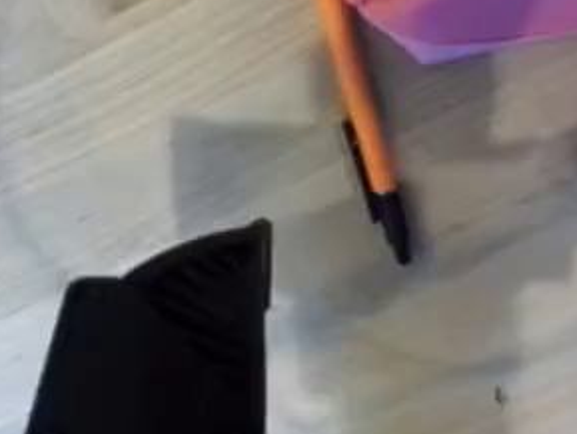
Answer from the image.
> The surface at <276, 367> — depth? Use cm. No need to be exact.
Roughly 33 cm from the viewpoint.
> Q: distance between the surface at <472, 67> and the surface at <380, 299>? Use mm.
I'd say 104 mm.
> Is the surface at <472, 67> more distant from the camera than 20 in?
No
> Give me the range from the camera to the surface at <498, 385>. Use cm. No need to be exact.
33 cm from the camera.
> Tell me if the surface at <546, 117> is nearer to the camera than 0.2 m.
No
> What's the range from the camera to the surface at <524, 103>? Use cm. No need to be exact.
Approximately 30 cm.
